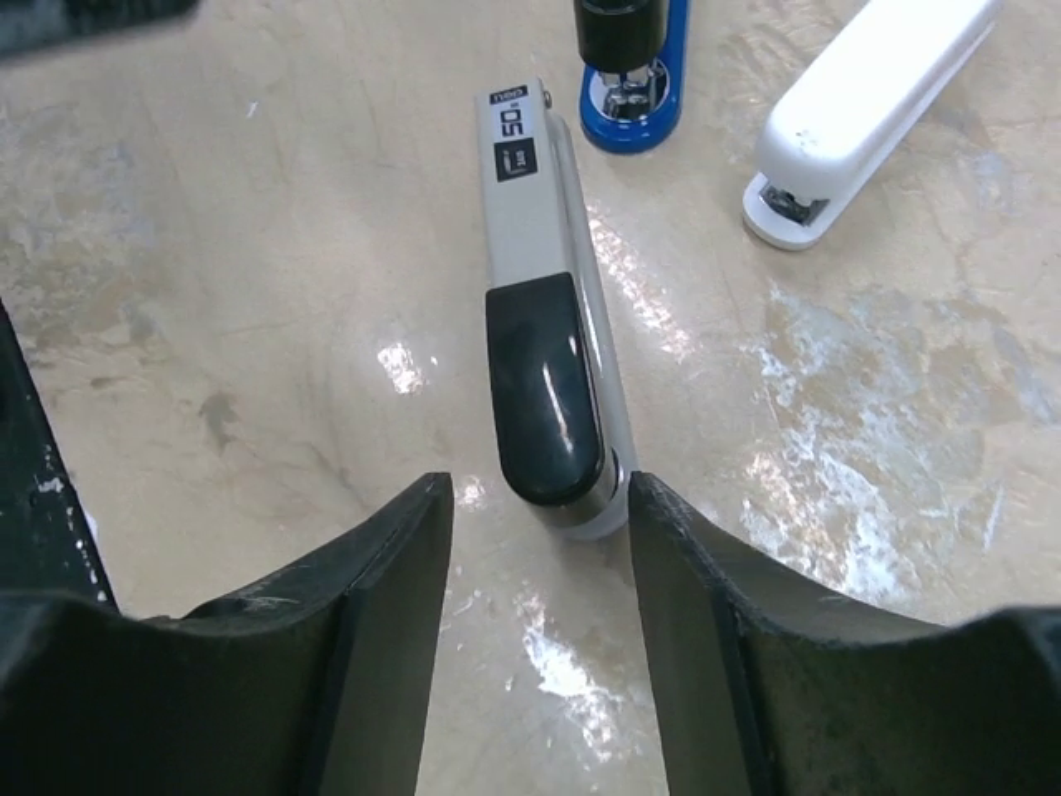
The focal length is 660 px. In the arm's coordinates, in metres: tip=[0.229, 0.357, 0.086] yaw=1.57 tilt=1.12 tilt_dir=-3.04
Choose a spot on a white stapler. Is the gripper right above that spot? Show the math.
White stapler: at (864, 92)
Spot straight below the gripper: (548, 492)
Error right in the picture ≈ 0.086 m
Error up in the picture ≈ 0.106 m
Picture right, in the arm's axes = (cos(yaw), sin(yaw)) = (cos(1.57), sin(1.57)) = (0.001, 1.000)
Picture up, in the arm's axes = (-sin(yaw), cos(yaw)) = (-1.000, 0.001)
Move = error right * picture right + error up * picture up = 0.086 * (0.001, 1.000) + 0.106 * (-1.000, 0.001) = (-0.106, 0.086) m
Goal = tip + move = (0.229, 0.357) + (-0.106, 0.086) = (0.123, 0.443) m
Length of the move = sqrt((-0.106)^2 + 0.086^2) = 0.136 m
Lined up (within 0.02 m)? 0.136 >= 0.02, so no
